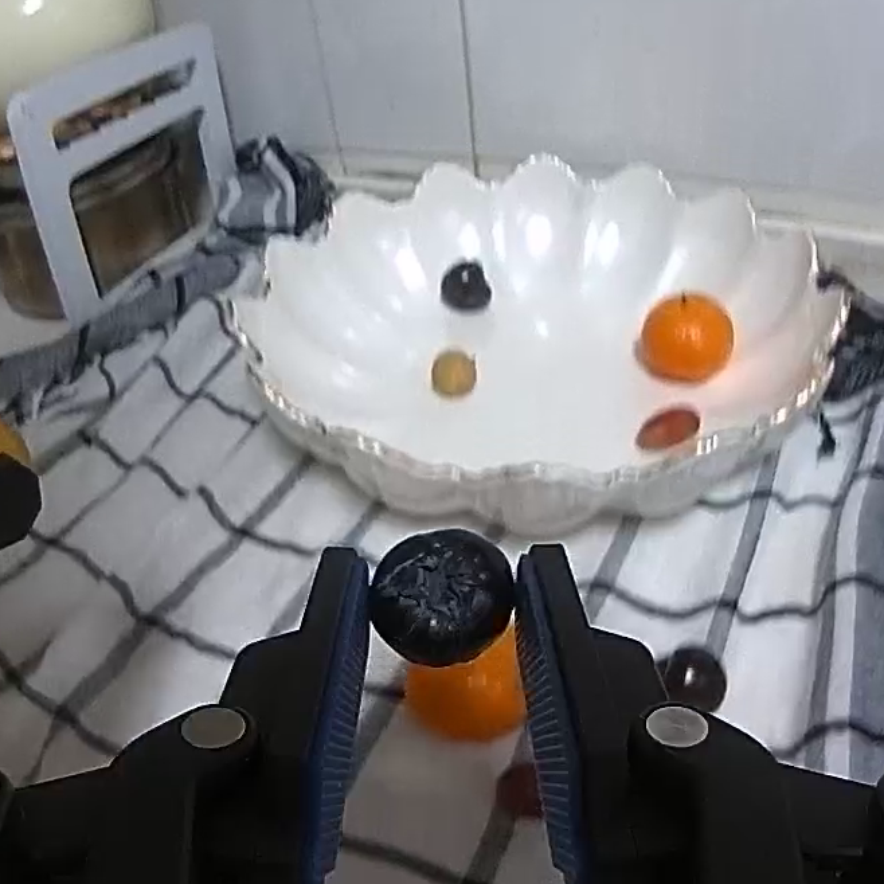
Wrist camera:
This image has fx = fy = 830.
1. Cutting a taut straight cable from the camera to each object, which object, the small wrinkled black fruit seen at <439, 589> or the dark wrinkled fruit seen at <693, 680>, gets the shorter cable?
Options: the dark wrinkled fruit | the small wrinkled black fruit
the small wrinkled black fruit
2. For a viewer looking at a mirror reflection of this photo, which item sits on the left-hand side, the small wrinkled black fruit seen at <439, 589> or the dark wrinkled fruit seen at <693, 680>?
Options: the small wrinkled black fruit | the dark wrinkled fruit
the dark wrinkled fruit
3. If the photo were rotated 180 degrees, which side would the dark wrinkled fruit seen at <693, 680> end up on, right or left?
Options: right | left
left
